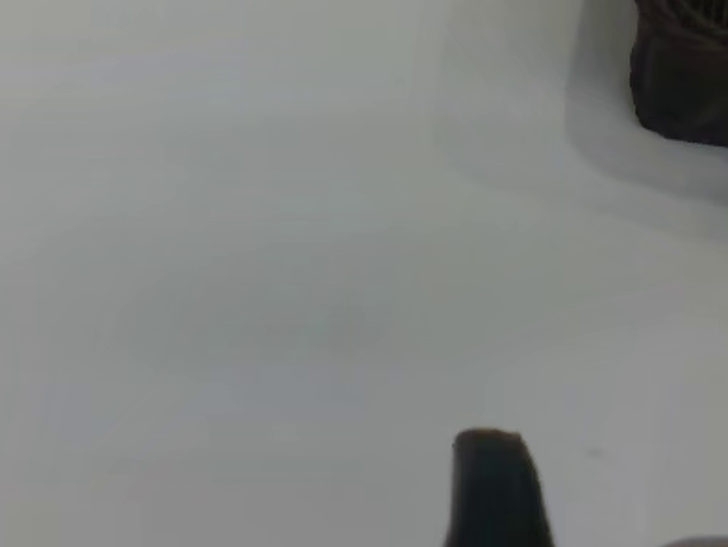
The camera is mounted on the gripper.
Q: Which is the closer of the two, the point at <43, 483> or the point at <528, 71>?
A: the point at <43, 483>
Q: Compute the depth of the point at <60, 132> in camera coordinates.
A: approx. 0.534 meters
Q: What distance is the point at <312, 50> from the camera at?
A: approx. 0.559 meters
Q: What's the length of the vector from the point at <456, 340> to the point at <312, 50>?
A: approx. 0.166 meters
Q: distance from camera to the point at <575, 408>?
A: approx. 0.489 meters
